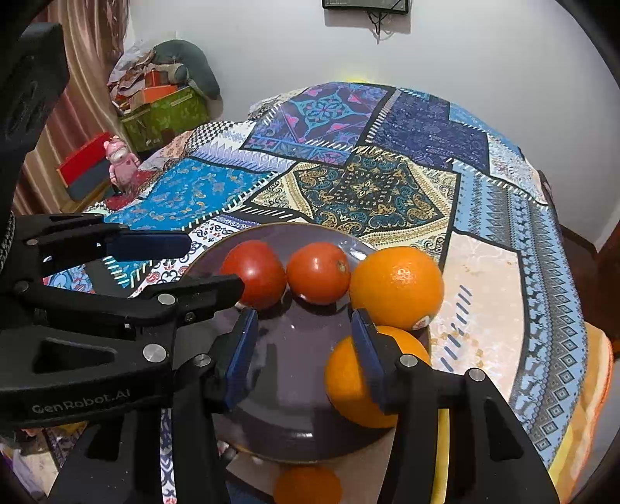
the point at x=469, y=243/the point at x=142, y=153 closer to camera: the point at x=469, y=243
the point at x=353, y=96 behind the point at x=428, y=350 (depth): 237 mm
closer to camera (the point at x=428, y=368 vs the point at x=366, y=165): the point at x=428, y=368
